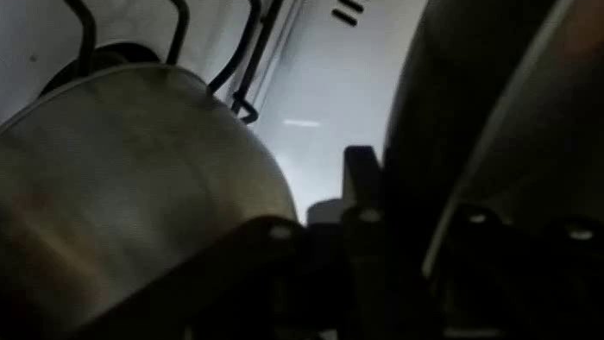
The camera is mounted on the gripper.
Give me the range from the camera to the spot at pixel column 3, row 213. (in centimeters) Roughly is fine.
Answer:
27 cm.
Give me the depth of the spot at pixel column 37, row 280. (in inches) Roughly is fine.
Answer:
10 in.
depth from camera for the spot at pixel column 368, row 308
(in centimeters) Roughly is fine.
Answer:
9 cm.
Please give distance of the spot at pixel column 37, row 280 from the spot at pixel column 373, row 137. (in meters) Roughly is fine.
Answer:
0.30 m.
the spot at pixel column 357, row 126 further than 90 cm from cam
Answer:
No.
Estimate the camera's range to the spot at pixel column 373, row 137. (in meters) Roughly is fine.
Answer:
0.51 m.
